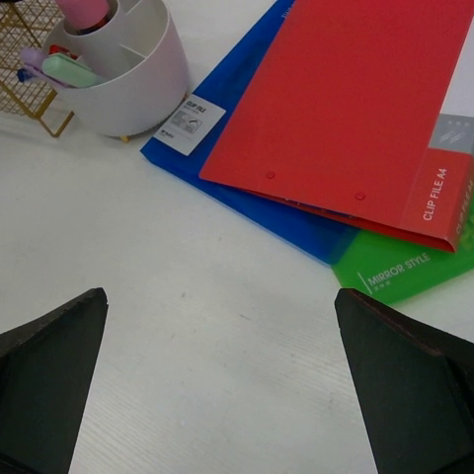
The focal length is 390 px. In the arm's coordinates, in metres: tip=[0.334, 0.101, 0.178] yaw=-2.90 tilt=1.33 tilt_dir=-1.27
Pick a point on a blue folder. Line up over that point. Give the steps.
Blue folder: pixel (322, 237)
Where the gripper would land: (276, 373)
Error right in the image: about 0.050 m
Error up in the image: about 0.114 m
Image right, in the arm's axes = (cos(yaw), sin(yaw)) = (cos(-2.90), sin(-2.90)) = (-0.971, -0.239)
Image up, in the arm's axes = (-sin(yaw), cos(yaw)) = (0.239, -0.971)
Move = error right * image right + error up * image up = 0.050 * (-0.971, -0.239) + 0.114 * (0.239, -0.971) = (-0.021, -0.123) m
New position = tip + move = (0.334, 0.101) + (-0.021, -0.123) = (0.313, -0.022) m
Length of the move = sqrt((-0.021)^2 + (-0.123)^2) = 0.125 m
Lined up to begin with (within 0.02 m)? 0.125 >= 0.02, so no
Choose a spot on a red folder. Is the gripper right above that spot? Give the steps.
Red folder: pixel (361, 122)
Where the gripper would land: (276, 373)
Error right in the image: about 0.102 m
Error up in the image: about 0.225 m
Image right, in the arm's axes = (cos(yaw), sin(yaw)) = (cos(-2.90), sin(-2.90)) = (-0.971, -0.239)
Image up, in the arm's axes = (-sin(yaw), cos(yaw)) = (0.239, -0.971)
Move = error right * image right + error up * image up = 0.102 * (-0.971, -0.239) + 0.225 * (0.239, -0.971) = (-0.045, -0.243) m
New position = tip + move = (0.334, 0.101) + (-0.045, -0.243) = (0.289, -0.142) m
Length of the move = sqrt((-0.045)^2 + (-0.243)^2) = 0.247 m
Lined up (within 0.02 m)? 0.247 >= 0.02, so no
